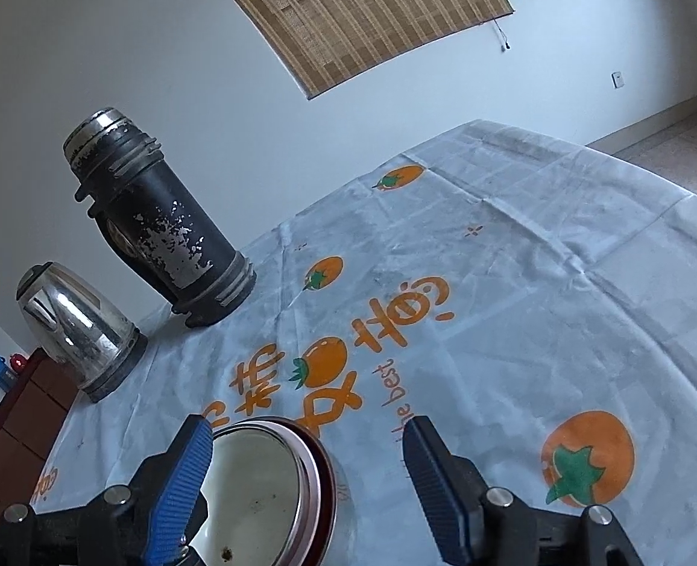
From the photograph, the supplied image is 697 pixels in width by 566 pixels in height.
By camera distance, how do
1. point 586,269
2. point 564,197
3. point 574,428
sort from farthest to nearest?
point 564,197 > point 586,269 > point 574,428

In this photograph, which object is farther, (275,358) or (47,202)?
(47,202)

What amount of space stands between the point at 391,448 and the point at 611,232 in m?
0.251

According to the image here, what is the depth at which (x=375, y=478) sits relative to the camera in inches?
7.90

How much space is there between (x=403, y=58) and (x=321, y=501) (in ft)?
5.927

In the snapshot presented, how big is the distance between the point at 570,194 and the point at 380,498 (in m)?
0.327

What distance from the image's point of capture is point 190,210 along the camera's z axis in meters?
0.452

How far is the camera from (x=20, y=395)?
1.449m

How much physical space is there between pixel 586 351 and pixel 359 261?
0.892ft

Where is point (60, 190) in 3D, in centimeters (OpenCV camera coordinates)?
(-151.8, -56.0, 151.2)

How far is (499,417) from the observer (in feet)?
0.639

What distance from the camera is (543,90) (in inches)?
62.61

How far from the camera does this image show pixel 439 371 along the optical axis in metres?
0.244

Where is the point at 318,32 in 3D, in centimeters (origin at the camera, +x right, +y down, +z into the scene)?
(-10.0, -116.1, 142.3)

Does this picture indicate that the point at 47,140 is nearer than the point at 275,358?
No

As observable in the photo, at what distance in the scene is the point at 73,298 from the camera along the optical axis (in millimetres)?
488

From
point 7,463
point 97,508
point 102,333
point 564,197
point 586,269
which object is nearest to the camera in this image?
point 97,508

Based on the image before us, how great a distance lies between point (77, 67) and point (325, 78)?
4.081 feet

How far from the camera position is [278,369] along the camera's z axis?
33.4 cm

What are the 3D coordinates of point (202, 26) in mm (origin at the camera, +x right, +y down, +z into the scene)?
(-608, -1197, 1296)

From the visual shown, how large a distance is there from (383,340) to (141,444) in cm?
29.9

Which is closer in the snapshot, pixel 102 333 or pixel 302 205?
pixel 102 333

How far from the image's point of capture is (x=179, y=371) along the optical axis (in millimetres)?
431
